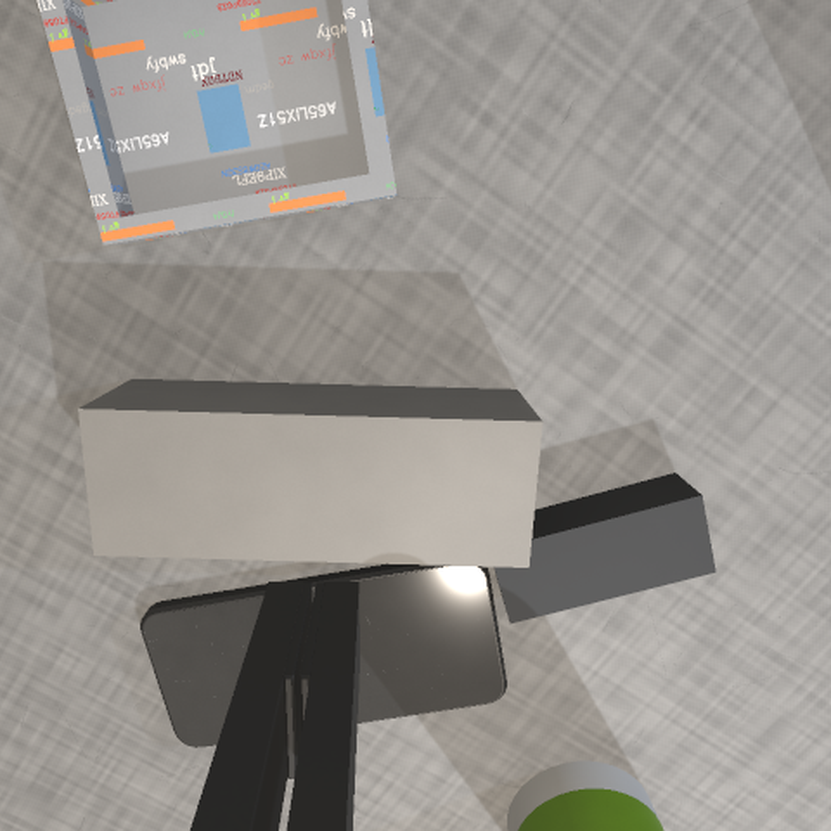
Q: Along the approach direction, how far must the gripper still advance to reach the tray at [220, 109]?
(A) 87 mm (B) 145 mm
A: (B)
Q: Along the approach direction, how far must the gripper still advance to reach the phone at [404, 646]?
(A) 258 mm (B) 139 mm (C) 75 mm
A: (B)
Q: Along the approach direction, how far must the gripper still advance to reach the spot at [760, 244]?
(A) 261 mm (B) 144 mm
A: (B)
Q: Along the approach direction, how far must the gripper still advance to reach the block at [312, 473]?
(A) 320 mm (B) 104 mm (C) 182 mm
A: (B)
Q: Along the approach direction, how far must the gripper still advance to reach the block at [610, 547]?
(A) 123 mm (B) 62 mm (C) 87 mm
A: (A)
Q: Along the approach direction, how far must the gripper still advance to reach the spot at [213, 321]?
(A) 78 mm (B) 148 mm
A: (B)
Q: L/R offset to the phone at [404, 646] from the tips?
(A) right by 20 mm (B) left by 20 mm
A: (A)
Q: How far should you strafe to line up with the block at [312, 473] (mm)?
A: left by 11 mm
